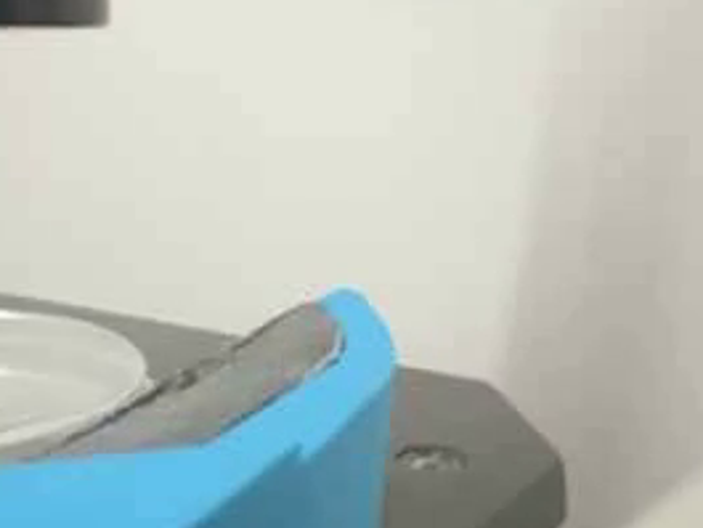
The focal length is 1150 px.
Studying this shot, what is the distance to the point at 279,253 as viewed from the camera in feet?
1.758

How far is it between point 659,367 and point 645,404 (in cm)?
1.7

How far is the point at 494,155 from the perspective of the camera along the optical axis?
478 millimetres

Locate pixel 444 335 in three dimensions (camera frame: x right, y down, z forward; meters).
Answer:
(0.039, 0.030, 0.506)

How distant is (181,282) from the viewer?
1.856 feet

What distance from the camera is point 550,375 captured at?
489 millimetres

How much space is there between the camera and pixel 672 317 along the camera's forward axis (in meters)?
0.462

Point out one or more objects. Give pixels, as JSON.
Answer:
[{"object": "stage", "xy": [447, 478]}]

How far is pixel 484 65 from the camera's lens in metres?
0.472

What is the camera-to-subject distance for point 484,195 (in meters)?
0.484

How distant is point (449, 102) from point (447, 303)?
0.283 ft

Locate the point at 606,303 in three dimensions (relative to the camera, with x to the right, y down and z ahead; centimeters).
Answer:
(9.9, 1.5, 47.2)

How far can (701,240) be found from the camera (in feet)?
1.475
